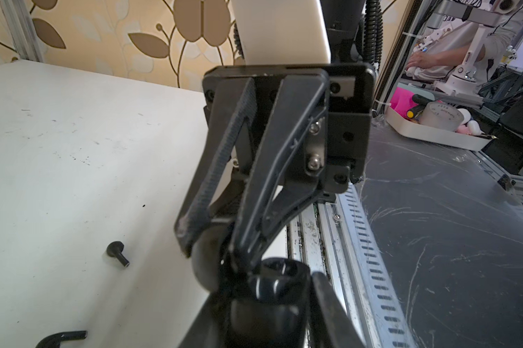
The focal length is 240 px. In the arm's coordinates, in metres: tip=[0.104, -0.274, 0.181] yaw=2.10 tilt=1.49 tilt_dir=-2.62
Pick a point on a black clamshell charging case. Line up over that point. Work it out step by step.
Black clamshell charging case: pixel (272, 291)
Where the gripper would land: (272, 287)
Gap right in the image ≈ -0.003 m
Gap up in the image ≈ -0.013 m
Image right, in the arm's axes = (cos(yaw), sin(yaw)) = (cos(2.10), sin(2.10)) = (-0.505, 0.863)
Image up, in the arm's axes = (-sin(yaw), cos(yaw)) = (-0.863, -0.505)
Move = gap right · image right + gap up · image up = -0.003 · (-0.505, 0.863) + (-0.013) · (-0.863, -0.505) = (0.013, 0.004) m
Target = tip + move = (0.104, -0.274) + (0.013, 0.004) = (0.117, -0.270) m
Length of the move = √(0.013² + 0.004²) = 0.014 m
Lined up before moving (within 0.02 m)? 0.014 < 0.02, so yes
